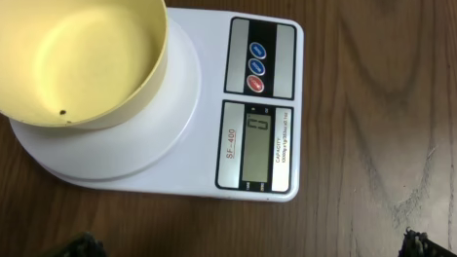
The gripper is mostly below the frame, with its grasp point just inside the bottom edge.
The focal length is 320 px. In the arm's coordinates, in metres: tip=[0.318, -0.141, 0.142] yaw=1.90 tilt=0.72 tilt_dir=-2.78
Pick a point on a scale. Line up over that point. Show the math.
Scale: pixel (256, 113)
Spot straight below the gripper: (256, 237)
Error right in the picture ≈ -0.001 m
Error up in the picture ≈ 0.093 m
Picture right, in the arm's axes = (cos(yaw), sin(yaw)) = (cos(1.90), sin(1.90)) = (-0.323, 0.946)
Picture up, in the arm's axes = (-sin(yaw), cos(yaw)) = (-0.946, -0.323)
Move = error right · picture right + error up · picture up = -0.001 · (-0.323, 0.946) + 0.093 · (-0.946, -0.323) = (-0.088, -0.031) m
Target = tip + move = (0.318, -0.141) + (-0.088, -0.031) = (0.230, -0.172) m
Length of the move = √((-0.088)² + (-0.031)²) = 0.093 m
Lined up already (within 0.02 m)? 0.093 ≥ 0.02, so no
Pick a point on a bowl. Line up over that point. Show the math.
Bowl: pixel (67, 45)
Spot straight below the gripper: (256, 237)
Error right in the picture ≈ -0.138 m
Error up in the picture ≈ 0.134 m
Picture right, in the arm's axes = (cos(yaw), sin(yaw)) = (cos(1.90), sin(1.90)) = (-0.323, 0.946)
Picture up, in the arm's axes = (-sin(yaw), cos(yaw)) = (-0.946, -0.323)
Move = error right · picture right + error up · picture up = -0.138 · (-0.323, 0.946) + 0.134 · (-0.946, -0.323) = (-0.082, -0.174) m
Target = tip + move = (0.318, -0.141) + (-0.082, -0.174) = (0.236, -0.315) m
Length of the move = √((-0.082)² + (-0.174)²) = 0.192 m
Lined up already (within 0.02 m)? 0.192 ≥ 0.02, so no
